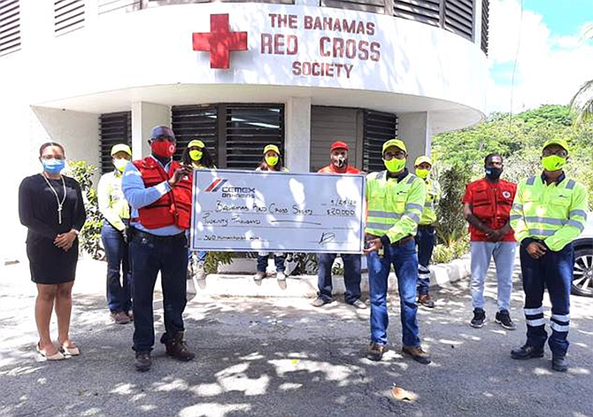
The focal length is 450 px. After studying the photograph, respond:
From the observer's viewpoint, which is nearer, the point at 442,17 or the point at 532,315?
the point at 532,315

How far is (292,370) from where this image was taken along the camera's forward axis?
3.99m

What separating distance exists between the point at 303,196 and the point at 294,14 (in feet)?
10.7

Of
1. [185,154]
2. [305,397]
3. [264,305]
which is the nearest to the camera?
[305,397]

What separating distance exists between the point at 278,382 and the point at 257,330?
130 cm

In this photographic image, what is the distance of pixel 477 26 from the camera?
29.2 ft

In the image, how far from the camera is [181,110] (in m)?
8.89

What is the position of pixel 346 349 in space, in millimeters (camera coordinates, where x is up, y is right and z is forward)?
(-1396, 496, 4488)

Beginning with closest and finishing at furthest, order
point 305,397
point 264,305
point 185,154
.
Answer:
1. point 305,397
2. point 185,154
3. point 264,305

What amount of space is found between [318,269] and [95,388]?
3.36 m

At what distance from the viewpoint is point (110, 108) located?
30.9 feet

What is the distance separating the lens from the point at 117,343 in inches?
179

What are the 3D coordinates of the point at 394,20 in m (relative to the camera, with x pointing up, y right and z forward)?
(2.95, 1.54, 7.12)

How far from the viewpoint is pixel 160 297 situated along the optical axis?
6.32 metres

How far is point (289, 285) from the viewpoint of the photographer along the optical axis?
6379mm

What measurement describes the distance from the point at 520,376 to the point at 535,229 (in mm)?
1312

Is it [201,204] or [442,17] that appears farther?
[442,17]

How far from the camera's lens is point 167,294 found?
4141mm

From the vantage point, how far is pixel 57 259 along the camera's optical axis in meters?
4.02

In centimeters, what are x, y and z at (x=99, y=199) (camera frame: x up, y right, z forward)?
(10, -220, 505)

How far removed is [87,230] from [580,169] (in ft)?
86.0

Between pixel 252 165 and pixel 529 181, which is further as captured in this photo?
pixel 252 165

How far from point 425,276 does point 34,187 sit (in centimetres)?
469
